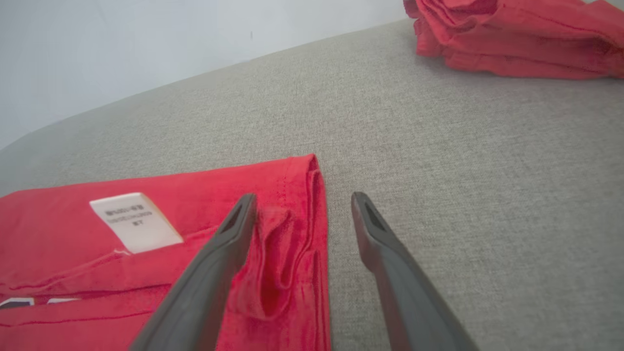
> Along the viewing direction, how far away is the rumpled red hem seen at 282,234? [meters] No need to be exact. Leave out the unit.
0.12
> Where along the depth axis is the surface at 50,312, counting from the camera? [meters] No need to be exact. Leave out the unit.
0.13
> Would the surface at 280,300 be farther from the viewpoint than the surface at 189,233? Reply YES or NO.
NO
> Tell me the distance between the camera and the surface at 61,197. [meters] No need to be exact. Leave out the unit.
0.19
> I'd like the distance from the camera to the surface at 454,304. [meters] No need to be exact. Leave out the unit.
0.09
